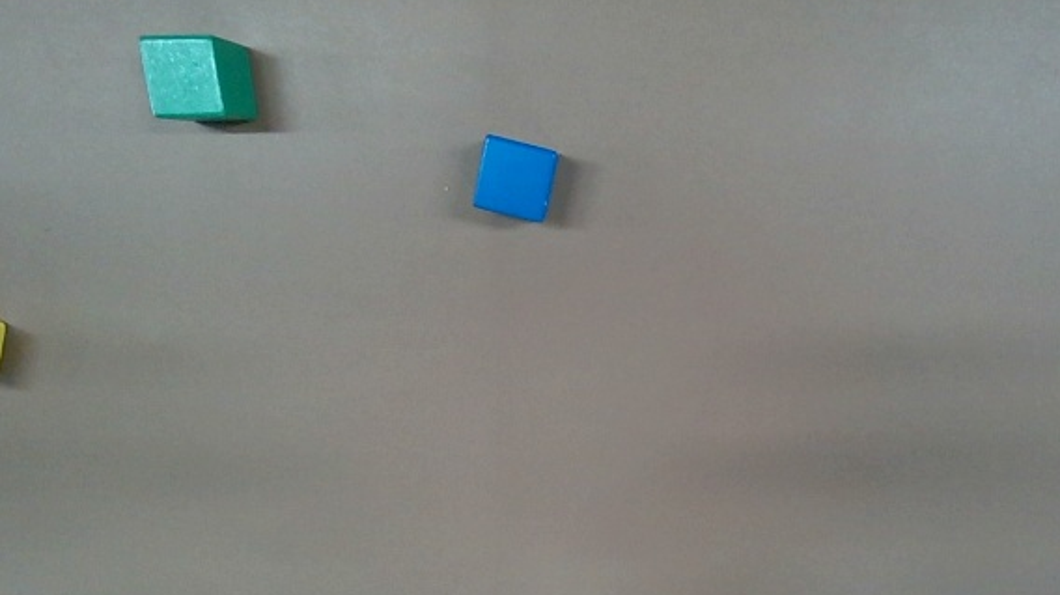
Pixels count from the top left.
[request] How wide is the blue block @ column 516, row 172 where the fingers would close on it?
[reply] The real width of the blue block @ column 516, row 172 is roughly 5.1cm.
